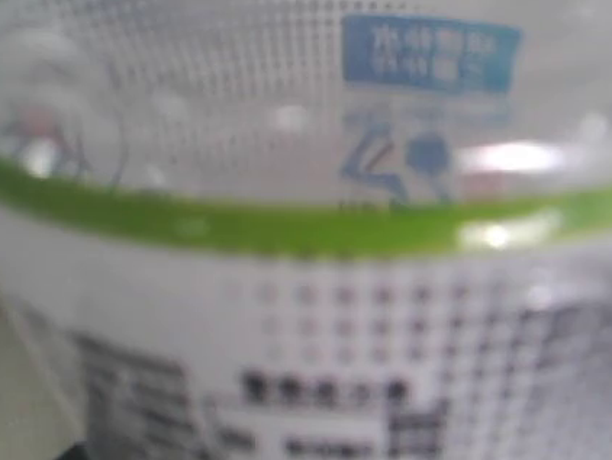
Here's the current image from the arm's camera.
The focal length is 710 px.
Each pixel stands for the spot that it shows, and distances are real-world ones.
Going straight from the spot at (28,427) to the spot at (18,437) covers 0.3 cm.
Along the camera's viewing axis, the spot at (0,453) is 17.4 cm out.
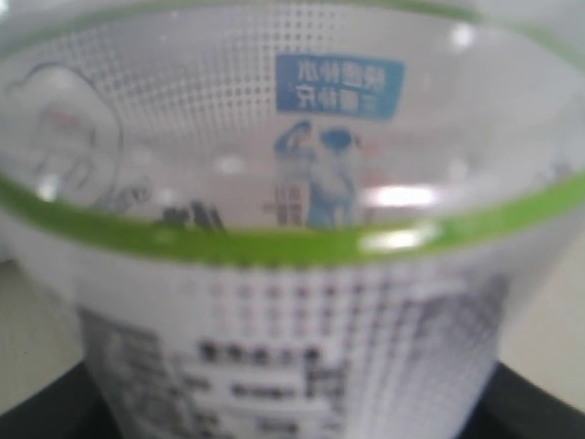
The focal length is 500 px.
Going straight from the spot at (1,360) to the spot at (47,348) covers 1.4 cm.
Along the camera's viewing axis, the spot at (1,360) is 16.9 cm out.
